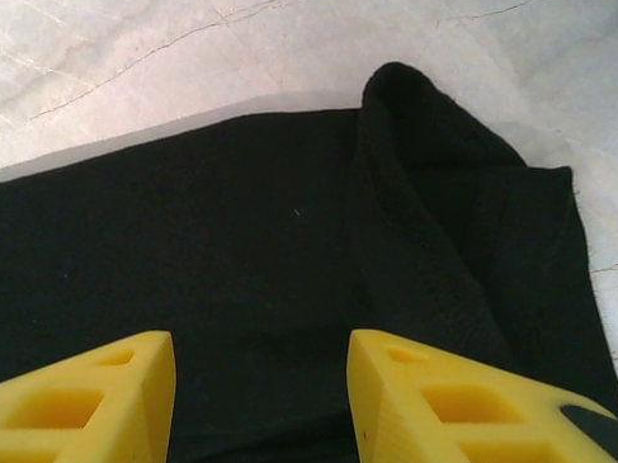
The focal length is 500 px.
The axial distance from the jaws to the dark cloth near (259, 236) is 0.070 m.
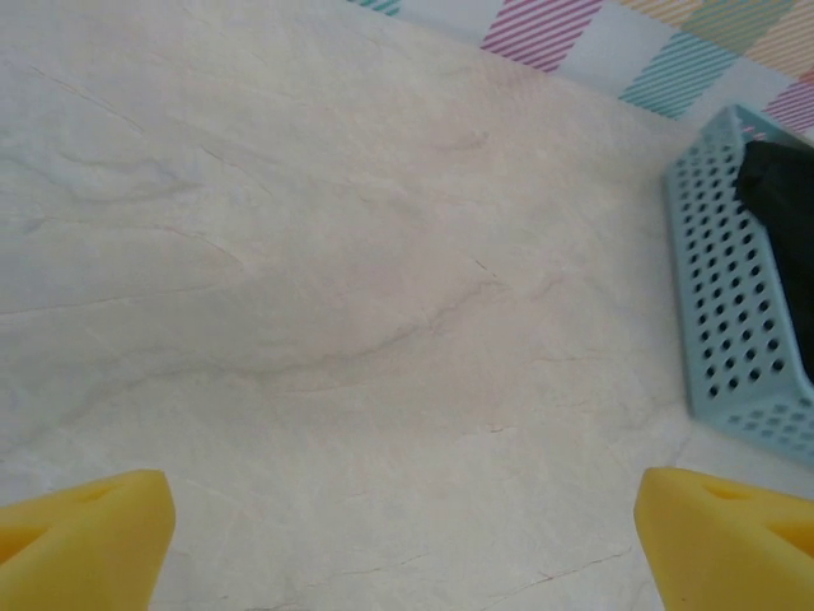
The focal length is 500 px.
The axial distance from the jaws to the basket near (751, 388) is 0.192 m.
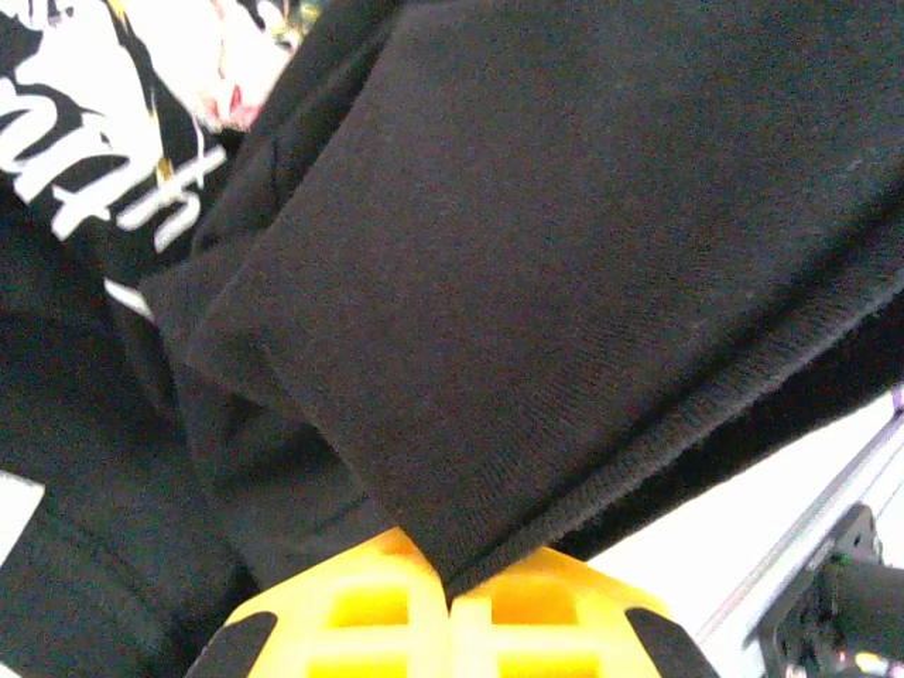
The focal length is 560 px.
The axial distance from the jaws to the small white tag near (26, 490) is 0.038 m.
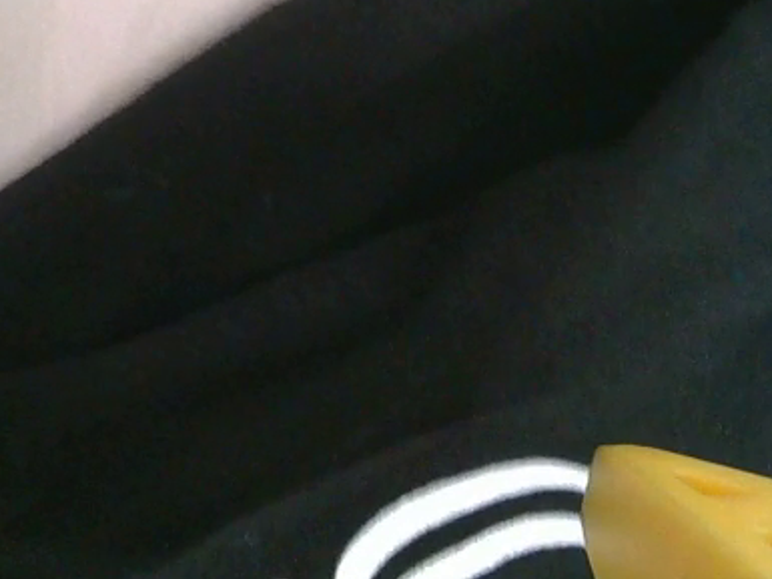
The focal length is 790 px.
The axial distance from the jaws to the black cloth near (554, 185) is 0.037 m.
